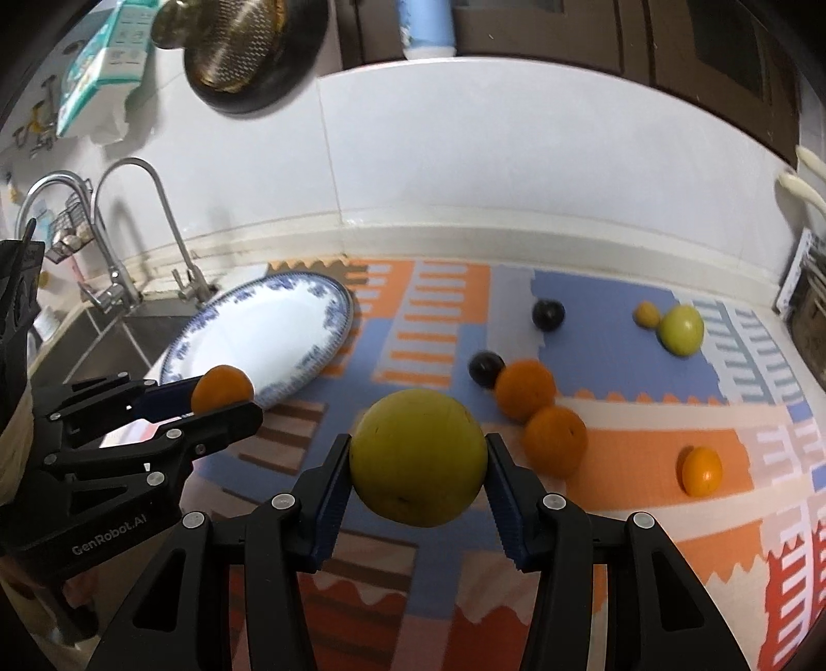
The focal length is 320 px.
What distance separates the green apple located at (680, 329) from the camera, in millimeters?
217
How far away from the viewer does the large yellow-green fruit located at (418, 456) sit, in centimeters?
9.1
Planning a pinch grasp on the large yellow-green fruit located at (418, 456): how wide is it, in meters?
0.045
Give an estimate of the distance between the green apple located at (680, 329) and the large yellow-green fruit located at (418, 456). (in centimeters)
27.5
